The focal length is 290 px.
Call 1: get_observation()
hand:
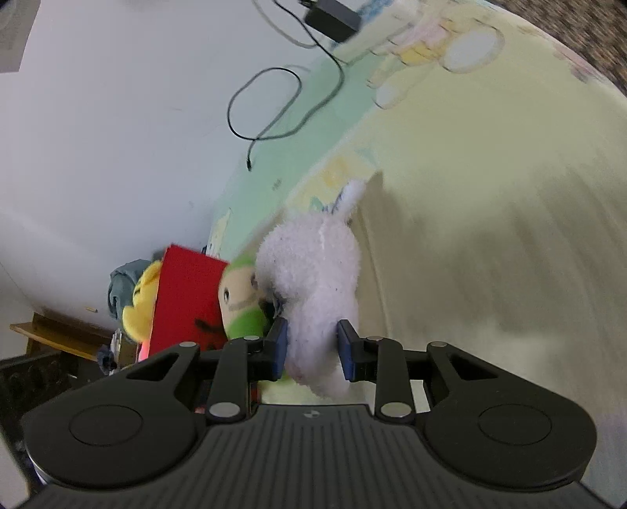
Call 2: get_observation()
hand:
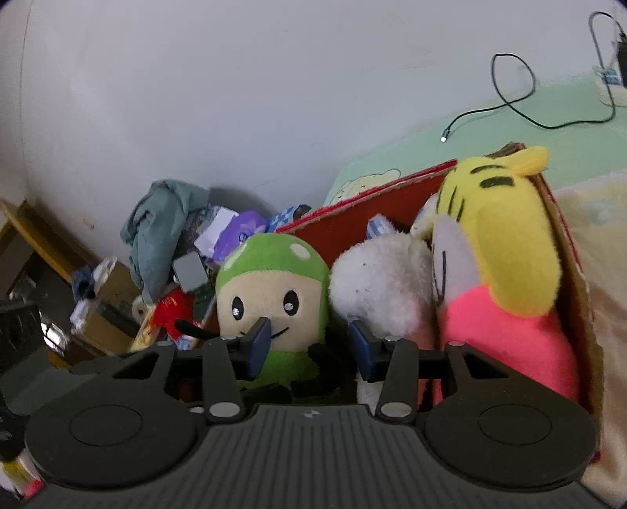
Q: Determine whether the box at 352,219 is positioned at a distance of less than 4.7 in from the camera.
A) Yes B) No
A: B
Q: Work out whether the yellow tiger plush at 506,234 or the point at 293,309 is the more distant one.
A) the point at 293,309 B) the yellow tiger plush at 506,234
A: A
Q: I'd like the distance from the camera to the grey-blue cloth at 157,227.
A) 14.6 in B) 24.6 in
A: B
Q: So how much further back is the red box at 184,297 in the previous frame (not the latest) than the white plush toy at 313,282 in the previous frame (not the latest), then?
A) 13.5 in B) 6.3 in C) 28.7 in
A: B
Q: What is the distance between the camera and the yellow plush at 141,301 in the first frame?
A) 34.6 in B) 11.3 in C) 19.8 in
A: B
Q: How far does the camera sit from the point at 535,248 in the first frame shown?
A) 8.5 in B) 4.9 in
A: B
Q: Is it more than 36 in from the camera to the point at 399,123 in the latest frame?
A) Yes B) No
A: B
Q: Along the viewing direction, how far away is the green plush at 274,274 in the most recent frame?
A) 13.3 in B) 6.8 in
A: B
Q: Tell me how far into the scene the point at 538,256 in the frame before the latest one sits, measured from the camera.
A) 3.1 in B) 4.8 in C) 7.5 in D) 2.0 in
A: B
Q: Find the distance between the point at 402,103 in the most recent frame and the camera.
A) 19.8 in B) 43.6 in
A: A
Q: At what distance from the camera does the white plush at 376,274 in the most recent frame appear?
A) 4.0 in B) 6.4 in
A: B
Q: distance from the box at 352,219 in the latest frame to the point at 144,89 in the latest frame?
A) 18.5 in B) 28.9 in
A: B
